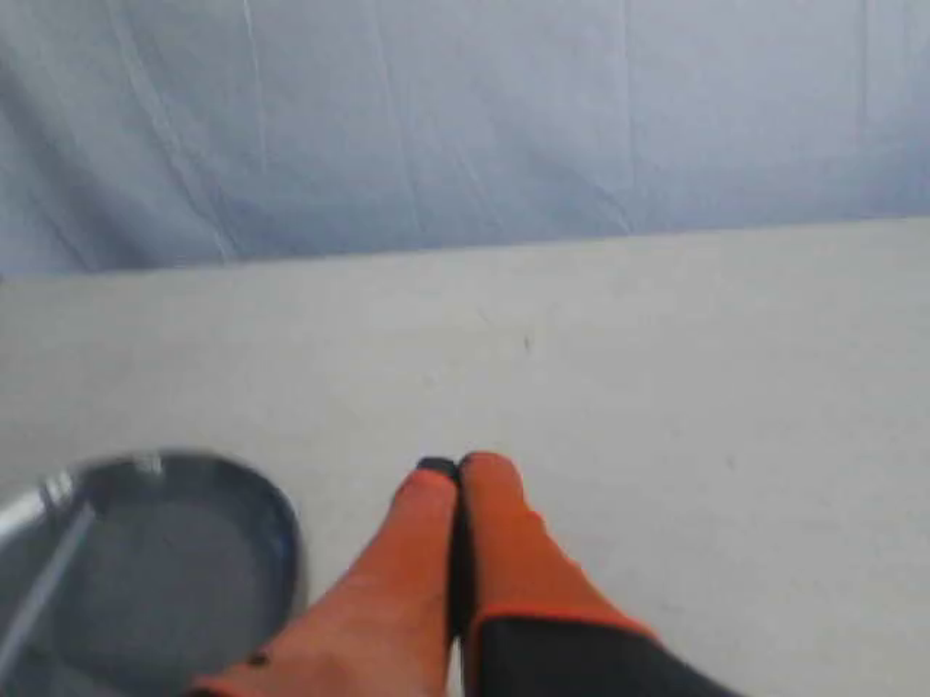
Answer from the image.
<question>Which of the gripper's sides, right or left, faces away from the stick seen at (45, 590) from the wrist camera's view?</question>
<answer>right</answer>
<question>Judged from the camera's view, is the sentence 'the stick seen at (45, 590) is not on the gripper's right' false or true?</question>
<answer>true</answer>
